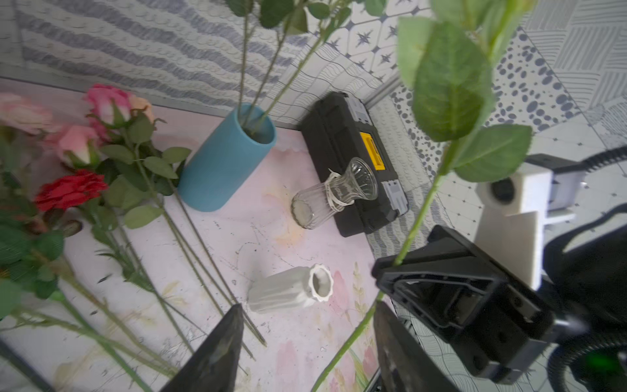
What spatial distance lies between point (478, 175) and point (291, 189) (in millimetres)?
505

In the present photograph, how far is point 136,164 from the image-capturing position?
0.341 meters

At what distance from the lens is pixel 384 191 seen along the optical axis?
61.1 centimetres

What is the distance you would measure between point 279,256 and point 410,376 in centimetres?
47.2

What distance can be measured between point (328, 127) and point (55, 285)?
24.80 inches

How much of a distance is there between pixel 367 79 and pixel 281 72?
0.310 meters

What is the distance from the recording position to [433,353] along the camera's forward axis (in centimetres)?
74.2

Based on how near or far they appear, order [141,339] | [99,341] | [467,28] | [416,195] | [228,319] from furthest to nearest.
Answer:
[416,195]
[141,339]
[99,341]
[467,28]
[228,319]

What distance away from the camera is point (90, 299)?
0.276 metres

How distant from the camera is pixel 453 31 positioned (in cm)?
11.6

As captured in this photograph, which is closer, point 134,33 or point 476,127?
point 476,127

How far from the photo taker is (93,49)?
354mm

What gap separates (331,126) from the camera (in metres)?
0.679

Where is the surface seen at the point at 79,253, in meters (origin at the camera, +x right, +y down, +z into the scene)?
(-0.310, 0.079, 0.296)

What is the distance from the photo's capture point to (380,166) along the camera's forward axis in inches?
26.28

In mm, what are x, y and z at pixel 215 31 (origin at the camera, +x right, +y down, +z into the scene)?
(-170, -271, 399)

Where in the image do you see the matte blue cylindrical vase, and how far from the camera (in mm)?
[221,162], 323 mm

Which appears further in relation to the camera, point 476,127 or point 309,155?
point 309,155
